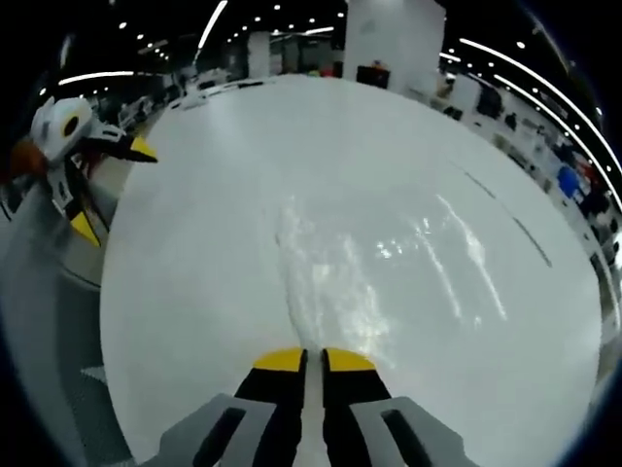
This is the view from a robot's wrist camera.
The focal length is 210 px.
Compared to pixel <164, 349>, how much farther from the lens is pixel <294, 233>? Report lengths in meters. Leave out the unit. 0.073
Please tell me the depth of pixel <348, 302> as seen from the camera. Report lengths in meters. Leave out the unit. 0.145
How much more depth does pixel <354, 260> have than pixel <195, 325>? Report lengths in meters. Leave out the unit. 0.042
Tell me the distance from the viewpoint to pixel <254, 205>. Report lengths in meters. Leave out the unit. 0.204
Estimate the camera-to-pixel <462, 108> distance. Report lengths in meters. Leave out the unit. 1.294
